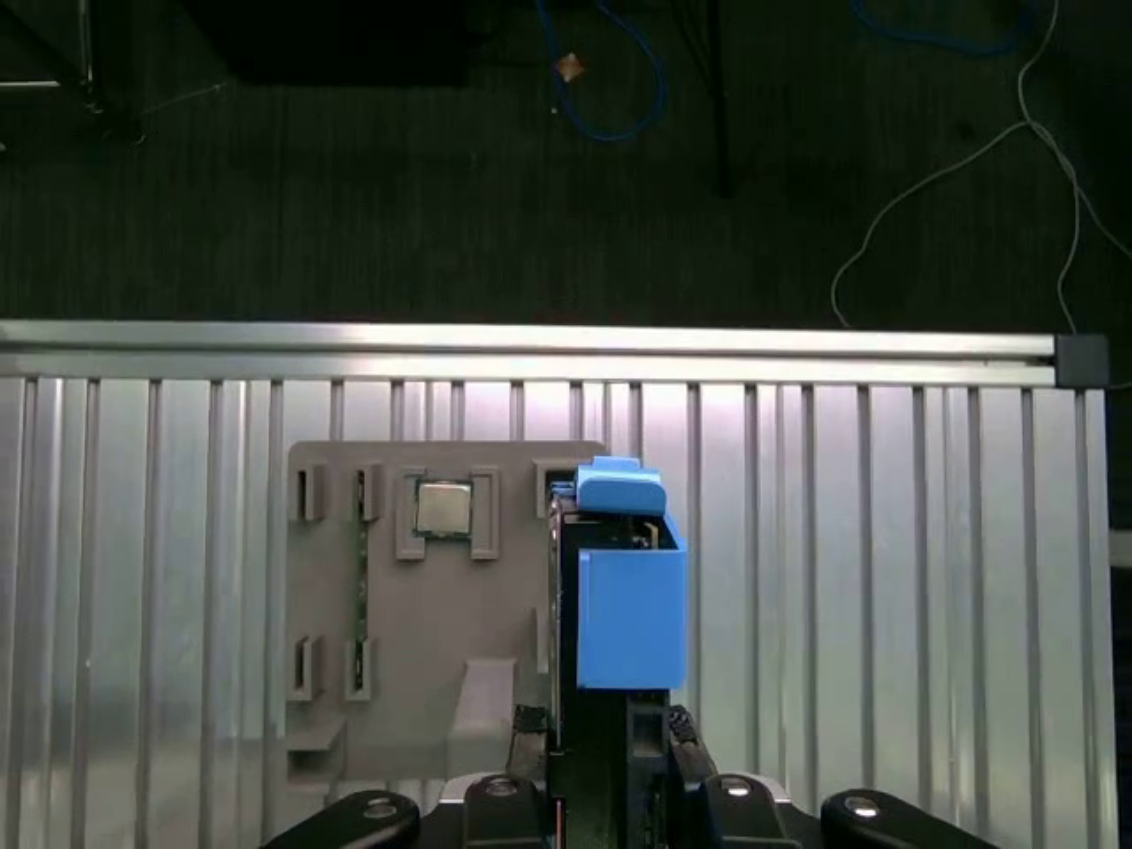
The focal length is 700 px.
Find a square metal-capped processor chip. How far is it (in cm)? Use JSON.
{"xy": [443, 499], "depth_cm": 44.0}
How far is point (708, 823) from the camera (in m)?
0.103
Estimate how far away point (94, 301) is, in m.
1.250
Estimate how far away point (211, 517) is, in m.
0.451
